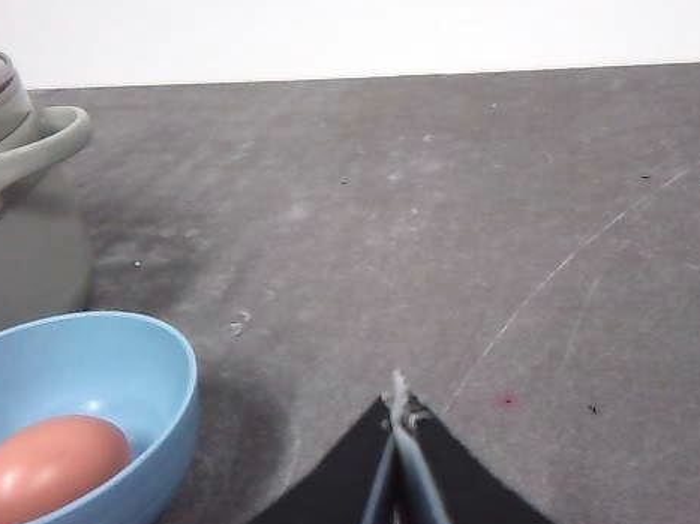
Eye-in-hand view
**Question:** How much distance separates the camera from the point at (326, 379)?
(a) 187 millimeters (b) 602 millimeters (c) 335 millimeters (d) 104 millimeters
**Answer:** c

**Question:** Which one is closer to the lens, the point at (116, 210) or the point at (541, 229), in this image?
(a) the point at (541, 229) (b) the point at (116, 210)
**Answer:** a

**Question:** In this photo, does the point at (393, 264) lie less than 270 millimeters from the point the shot was taken from?
(a) Yes (b) No
**Answer:** b

**Question:** Guess how far the point at (189, 406) is from the lens.
(a) 352 millimeters (b) 245 millimeters
**Answer:** b

**Question:** Guess how far the point at (490, 207) is from the lens.
(a) 225 millimeters (b) 472 millimeters
**Answer:** b

**Question:** What's the z-distance of the point at (108, 458) from the camera?
(a) 151 millimeters (b) 263 millimeters
**Answer:** b

